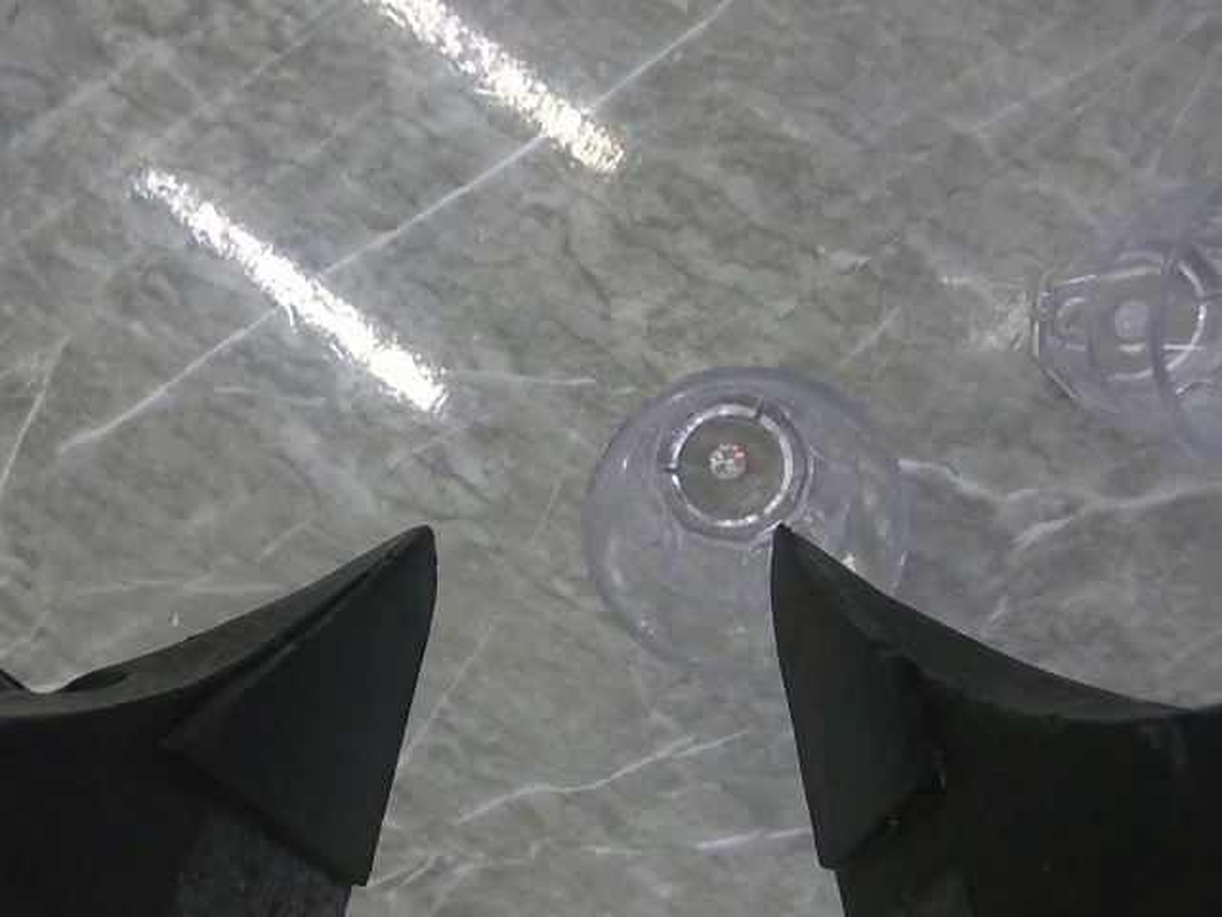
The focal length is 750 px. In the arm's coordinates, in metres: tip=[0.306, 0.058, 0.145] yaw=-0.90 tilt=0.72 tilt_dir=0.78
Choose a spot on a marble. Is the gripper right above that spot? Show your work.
Marble: pixel (354, 266)
Spot straight below the gripper: (649, 447)
Error right in the image ≈ -0.112 m
Error up in the image ≈ 0.067 m
Image right, in the arm's axes = (cos(yaw), sin(yaw)) = (cos(-0.90), sin(-0.90)) = (0.622, -0.783)
Image up, in the arm's axes = (-sin(yaw), cos(yaw)) = (0.783, 0.622)
Move = error right · image right + error up · image up = -0.112 · (0.622, -0.783) + 0.067 · (0.783, 0.622) = (-0.017, 0.129) m
Target = tip + move = (0.306, 0.058) + (-0.017, 0.129) = (0.289, 0.187) m
Distance to move = √((-0.017)² + 0.129²) = 0.130 m
Lined up (within 0.02 m)? 0.130 ≥ 0.02, so no
